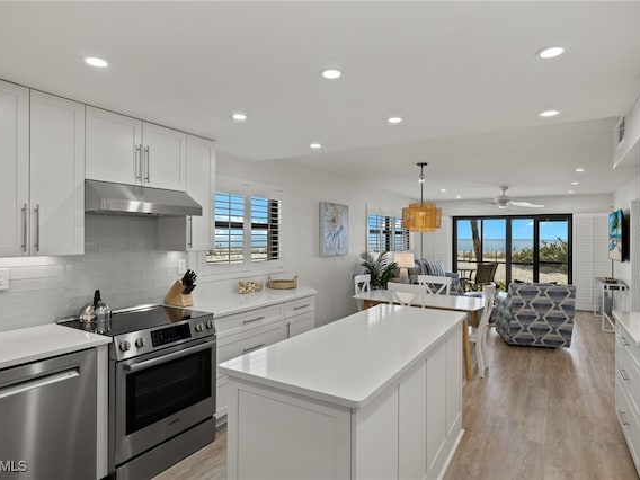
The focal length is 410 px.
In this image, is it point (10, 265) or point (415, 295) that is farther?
point (415, 295)

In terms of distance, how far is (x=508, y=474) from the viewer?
2.62m

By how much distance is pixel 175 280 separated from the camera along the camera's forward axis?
3.47 metres

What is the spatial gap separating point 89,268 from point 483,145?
3775 mm

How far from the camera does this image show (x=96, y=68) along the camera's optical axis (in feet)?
6.54

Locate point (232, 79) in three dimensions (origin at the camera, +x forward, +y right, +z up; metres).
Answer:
(2.16, -0.47, 0.86)

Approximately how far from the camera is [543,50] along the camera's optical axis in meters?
1.81

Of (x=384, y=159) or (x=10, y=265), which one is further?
(x=384, y=159)

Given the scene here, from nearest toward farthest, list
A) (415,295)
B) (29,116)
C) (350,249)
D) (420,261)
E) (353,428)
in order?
(353,428), (29,116), (415,295), (350,249), (420,261)

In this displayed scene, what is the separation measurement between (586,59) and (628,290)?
6.02 m

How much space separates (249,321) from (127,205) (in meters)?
1.41

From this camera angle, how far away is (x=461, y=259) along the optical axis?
404 inches

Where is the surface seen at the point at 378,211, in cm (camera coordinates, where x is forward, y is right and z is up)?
(755, 107, 53)

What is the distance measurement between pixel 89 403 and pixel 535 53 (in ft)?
9.48

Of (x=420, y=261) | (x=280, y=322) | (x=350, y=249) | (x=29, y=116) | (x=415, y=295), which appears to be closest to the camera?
(x=29, y=116)

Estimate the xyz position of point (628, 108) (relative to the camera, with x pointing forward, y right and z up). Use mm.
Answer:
(2615, 1945, 829)

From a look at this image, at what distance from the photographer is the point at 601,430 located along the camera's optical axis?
320 centimetres

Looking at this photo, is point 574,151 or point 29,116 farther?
point 574,151

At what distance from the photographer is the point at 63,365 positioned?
2111mm

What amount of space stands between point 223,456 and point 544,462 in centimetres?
217

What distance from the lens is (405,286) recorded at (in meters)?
4.92

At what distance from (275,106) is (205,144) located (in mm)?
1030

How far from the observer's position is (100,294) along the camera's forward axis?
2890 millimetres
